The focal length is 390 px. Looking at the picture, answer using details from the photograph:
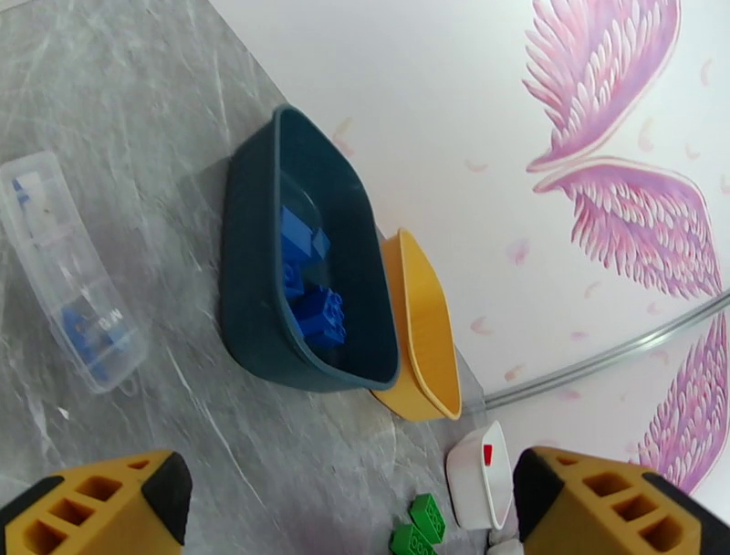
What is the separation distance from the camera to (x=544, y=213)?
0.593 metres

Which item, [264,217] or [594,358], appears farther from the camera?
[594,358]

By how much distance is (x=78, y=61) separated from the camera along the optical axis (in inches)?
7.04

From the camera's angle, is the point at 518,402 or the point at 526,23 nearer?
the point at 526,23

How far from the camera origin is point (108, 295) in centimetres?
16.0

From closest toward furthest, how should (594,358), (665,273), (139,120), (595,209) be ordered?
(139,120)
(595,209)
(665,273)
(594,358)

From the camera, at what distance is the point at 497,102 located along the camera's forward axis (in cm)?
47.4

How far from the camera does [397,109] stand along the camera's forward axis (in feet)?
1.623

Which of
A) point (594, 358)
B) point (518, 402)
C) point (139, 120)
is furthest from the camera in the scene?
point (518, 402)

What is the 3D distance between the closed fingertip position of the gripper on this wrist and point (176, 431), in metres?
0.142

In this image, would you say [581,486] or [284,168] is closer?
[581,486]

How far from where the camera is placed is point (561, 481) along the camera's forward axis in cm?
6.7

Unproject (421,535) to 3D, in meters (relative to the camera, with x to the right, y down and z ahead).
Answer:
(0.071, 0.263, 0.335)

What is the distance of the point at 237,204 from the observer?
274 mm

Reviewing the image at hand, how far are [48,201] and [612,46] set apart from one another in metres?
0.669

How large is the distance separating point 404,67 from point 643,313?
80.6 cm

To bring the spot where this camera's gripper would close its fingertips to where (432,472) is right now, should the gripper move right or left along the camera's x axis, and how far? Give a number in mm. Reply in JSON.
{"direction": "right", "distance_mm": 106}

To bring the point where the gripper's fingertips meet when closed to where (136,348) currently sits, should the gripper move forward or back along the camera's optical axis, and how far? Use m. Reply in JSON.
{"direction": "forward", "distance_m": 0.078}

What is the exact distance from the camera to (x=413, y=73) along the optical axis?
45.7 centimetres

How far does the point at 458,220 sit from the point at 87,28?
586mm

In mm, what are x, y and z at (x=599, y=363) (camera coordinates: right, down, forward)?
(644, 204, 837)

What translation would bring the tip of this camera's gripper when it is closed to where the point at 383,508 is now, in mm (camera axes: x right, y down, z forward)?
(27, 174, 245)

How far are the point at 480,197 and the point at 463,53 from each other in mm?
237

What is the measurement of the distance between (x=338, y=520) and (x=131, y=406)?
0.196 meters

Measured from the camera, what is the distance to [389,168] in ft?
1.836

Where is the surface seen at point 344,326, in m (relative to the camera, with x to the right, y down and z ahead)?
(-0.009, 0.038, 0.365)

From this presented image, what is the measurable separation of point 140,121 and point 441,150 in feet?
1.393
